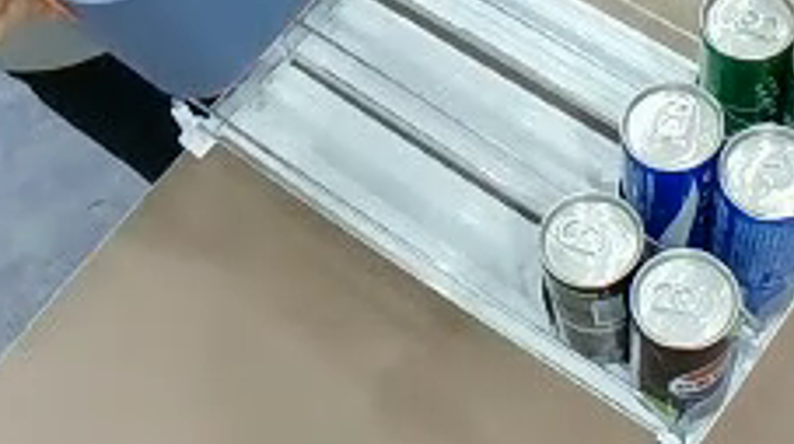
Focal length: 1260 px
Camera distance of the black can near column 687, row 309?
Approximately 23.0 inches
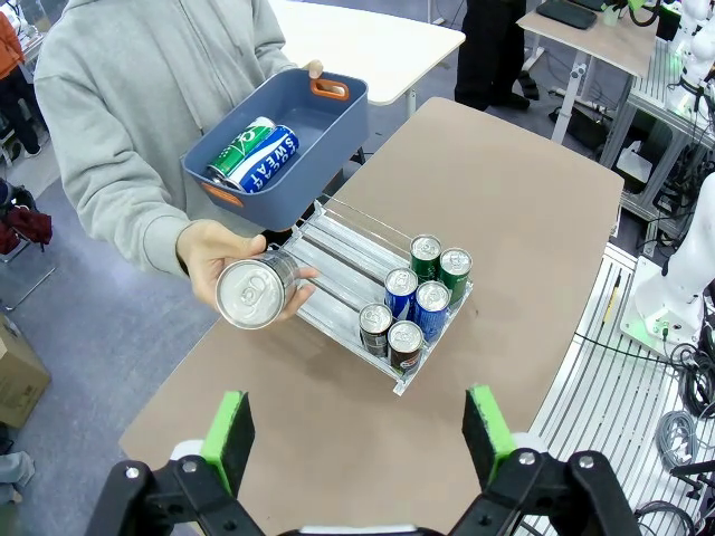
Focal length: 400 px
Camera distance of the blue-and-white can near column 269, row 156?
Approximately 23.0 inches
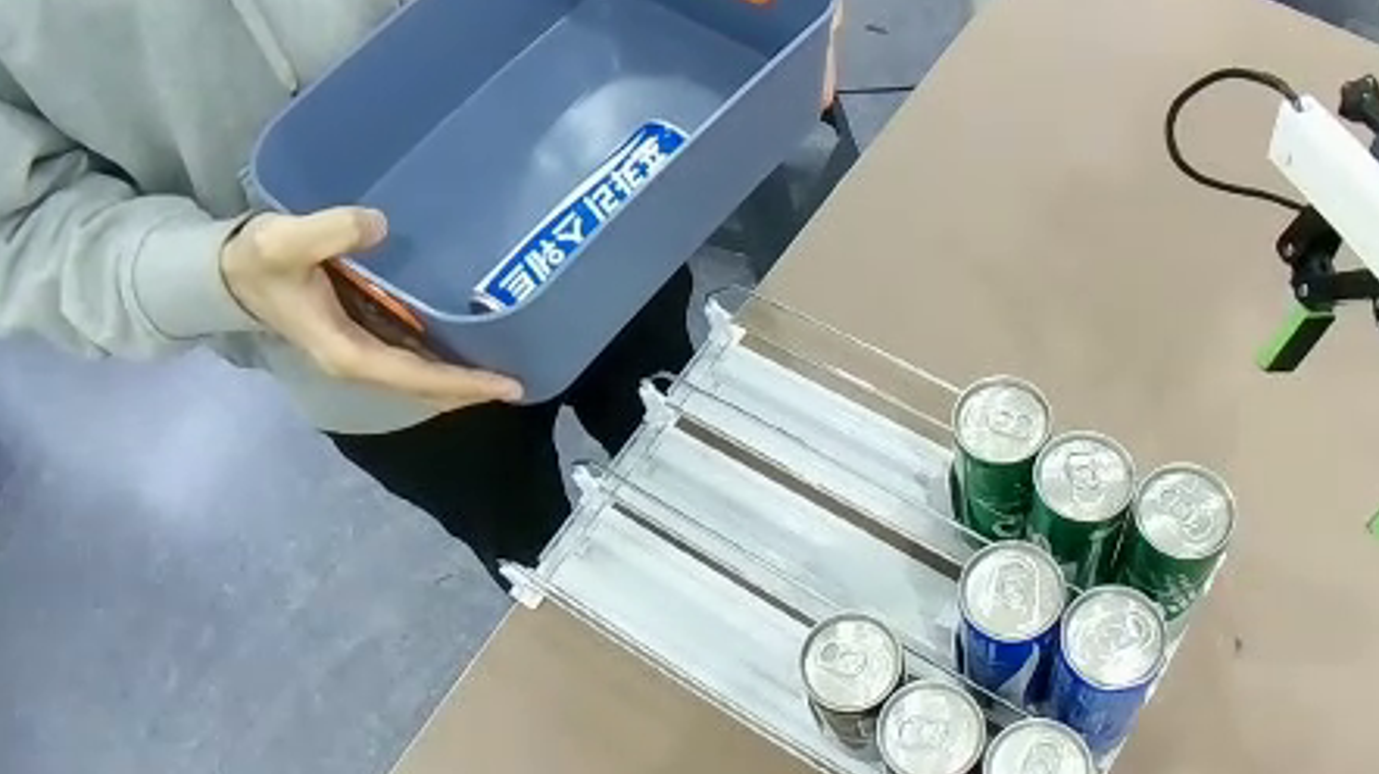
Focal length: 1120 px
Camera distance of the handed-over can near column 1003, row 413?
Approximately 22.4 inches
